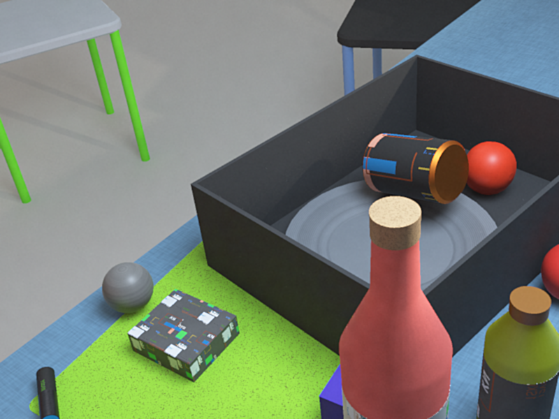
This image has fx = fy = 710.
[INFO] the point at column 273, row 84 distance from the box at column 184, row 334: 194.7 cm
[INFO] estimated depth of the point at column 273, row 84: 258.5 cm
[INFO] more distant of the bottle at column 520, row 360 / the box at column 184, row 334: the box
[INFO] the ball at column 127, row 287 z-depth: 76.8 cm
[INFO] estimated depth of the point at column 534, row 344: 54.8 cm
[INFO] true distance the ball at column 127, row 287 to the bottle at column 520, row 360: 41.3 cm
